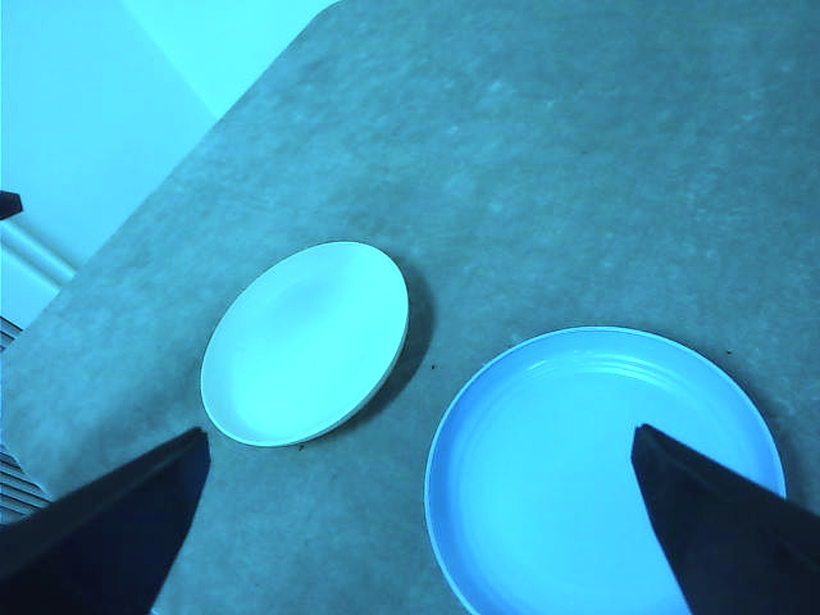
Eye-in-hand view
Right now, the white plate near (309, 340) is 40 cm from the gripper tips.
